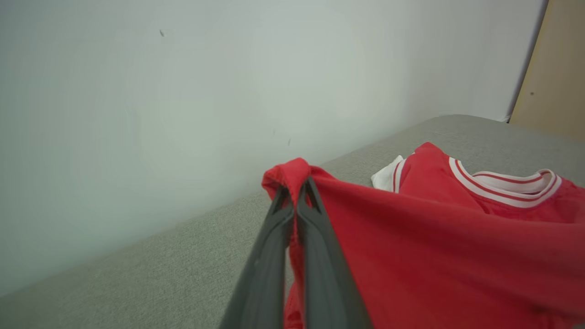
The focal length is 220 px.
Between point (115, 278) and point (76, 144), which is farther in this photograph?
point (76, 144)

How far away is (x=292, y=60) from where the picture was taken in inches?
17.19

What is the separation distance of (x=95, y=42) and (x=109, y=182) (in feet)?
0.687

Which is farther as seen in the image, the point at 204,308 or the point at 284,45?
the point at 284,45

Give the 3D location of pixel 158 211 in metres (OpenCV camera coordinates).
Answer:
(-0.241, 0.097, 0.407)

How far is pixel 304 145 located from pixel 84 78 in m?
0.394

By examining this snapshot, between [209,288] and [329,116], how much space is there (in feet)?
1.384

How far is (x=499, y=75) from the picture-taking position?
0.857m

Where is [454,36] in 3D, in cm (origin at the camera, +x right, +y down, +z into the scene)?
(48.9, -36.4, 64.1)

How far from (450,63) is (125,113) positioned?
0.852 meters

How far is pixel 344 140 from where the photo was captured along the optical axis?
0.574 m

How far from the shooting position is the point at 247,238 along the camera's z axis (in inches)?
10.03

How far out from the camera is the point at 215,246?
0.250 metres

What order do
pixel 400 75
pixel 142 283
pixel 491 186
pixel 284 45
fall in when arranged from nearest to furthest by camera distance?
pixel 142 283
pixel 491 186
pixel 284 45
pixel 400 75

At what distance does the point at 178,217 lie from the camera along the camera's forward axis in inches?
16.90

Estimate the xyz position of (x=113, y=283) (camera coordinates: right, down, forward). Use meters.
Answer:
(-0.182, 0.130, 0.223)

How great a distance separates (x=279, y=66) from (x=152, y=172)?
11.82 inches

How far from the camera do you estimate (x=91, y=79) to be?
0.995 feet

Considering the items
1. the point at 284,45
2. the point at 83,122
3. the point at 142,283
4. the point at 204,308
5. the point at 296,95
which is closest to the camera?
the point at 204,308

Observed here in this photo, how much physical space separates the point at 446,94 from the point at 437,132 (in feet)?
1.068

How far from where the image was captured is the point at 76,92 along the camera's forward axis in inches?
11.80

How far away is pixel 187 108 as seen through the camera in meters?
0.376

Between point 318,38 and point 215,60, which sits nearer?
point 215,60
